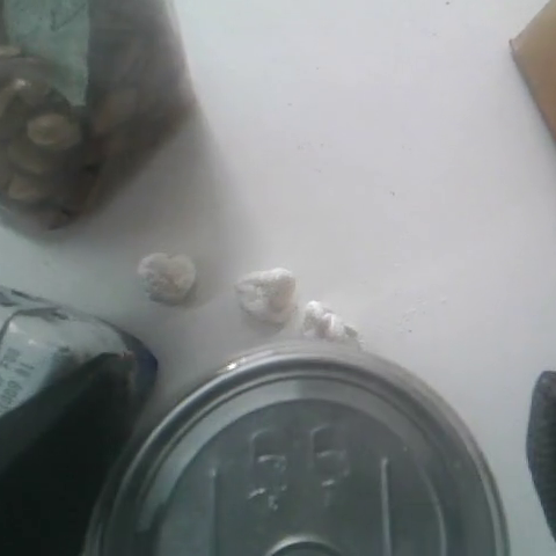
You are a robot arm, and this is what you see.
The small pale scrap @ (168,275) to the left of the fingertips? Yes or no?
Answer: yes
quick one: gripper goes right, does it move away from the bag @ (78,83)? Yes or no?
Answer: yes
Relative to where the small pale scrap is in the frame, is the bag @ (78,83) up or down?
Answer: up
